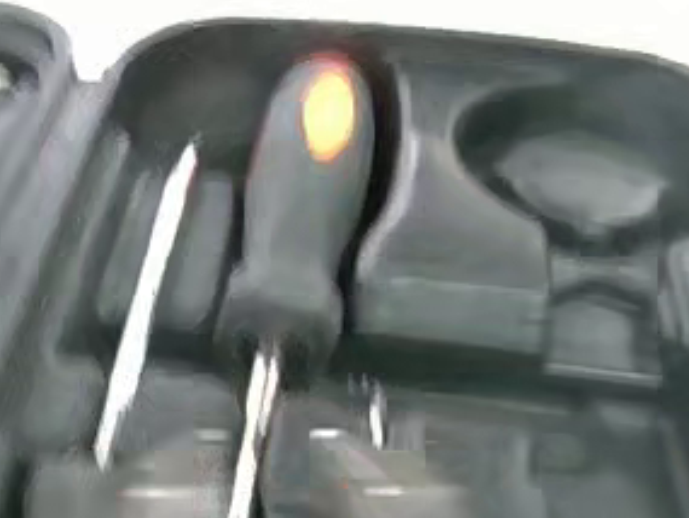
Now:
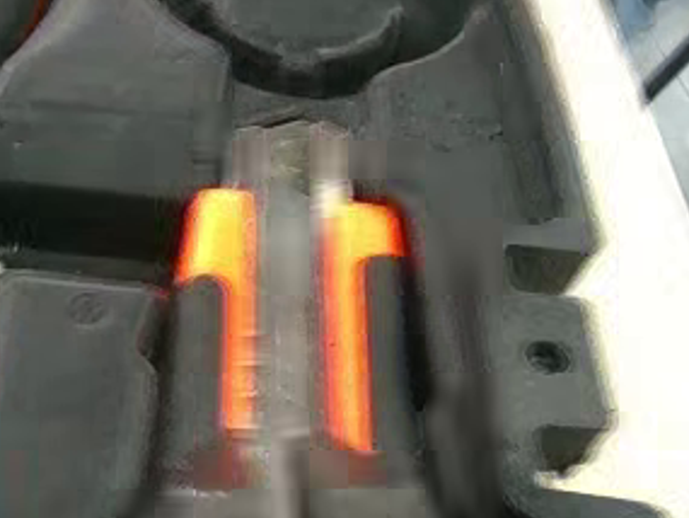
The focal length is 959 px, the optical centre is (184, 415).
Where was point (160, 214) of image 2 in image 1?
[506, 360]
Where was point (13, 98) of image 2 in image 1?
[381, 270]
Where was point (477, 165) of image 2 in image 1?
out of view
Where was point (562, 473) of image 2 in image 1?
out of view
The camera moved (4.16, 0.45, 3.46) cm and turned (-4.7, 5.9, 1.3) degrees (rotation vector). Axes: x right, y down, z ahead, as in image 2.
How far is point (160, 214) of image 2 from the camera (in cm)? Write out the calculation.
Same point in image 1: (506, 360)
Lens distortion: small
Corrected for the turn = (506, 360) rotated by (4.7, -5.9, -1.3) degrees = (399, 277)
Shift in x = 399 - 160 = 239 px
Pixels from centre = 399 - 184 = 215 px
Depth = (focal length * move right - pixels from centre * move ahead) / shift = (959 * 4.16 - 215 * 3.46) / 239 = (3989.44 - 743.9) / 239 = 3245.54 / 239 = 13.6 cm
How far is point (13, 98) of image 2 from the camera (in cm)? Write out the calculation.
Same point in image 1: (381, 270)
Lens distortion: small
Corrected for the turn = (381, 270) rotated by (4.7, -5.9, -1.3) degrees = (278, 188)
Shift in x = 278 - 13 = 265 px
Pixels from centre = 278 - 184 = 94 px
Depth = (focal length * move right - pixels from centre * move ahead) / shift = (959 * 4.16 - 94 * 3.46) / 265 = (3989.44 - 325.24) / 265 = 3664.2 / 265 = 13.8 cm
